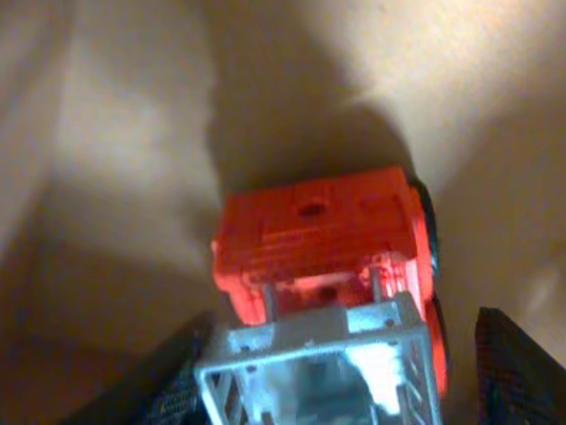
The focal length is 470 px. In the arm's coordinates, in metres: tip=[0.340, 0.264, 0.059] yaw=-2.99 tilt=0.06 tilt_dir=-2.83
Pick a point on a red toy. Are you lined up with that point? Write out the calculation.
Red toy: pixel (313, 232)
Going straight down, the gripper lands at: (335, 336)
Offset right in the image ≈ -0.003 m
Offset up in the image ≈ 0.012 m
Image right, in the arm's axes = (cos(yaw), sin(yaw)) = (cos(-2.99), sin(-2.99)) = (-0.989, -0.151)
Image up, in the arm's axes = (-sin(yaw), cos(yaw)) = (0.151, -0.989)
Move = offset right * image right + offset up * image up = -0.003 * (-0.989, -0.151) + 0.012 * (0.151, -0.989) = (0.005, -0.011) m
Goal = tip + move = (0.340, 0.264) + (0.005, -0.011) = (0.345, 0.253) m
Distance to move = sqrt(0.005^2 + (-0.011)^2) = 0.012 m
Lined up (within 0.02 m)? 0.012 < 0.02, so yes
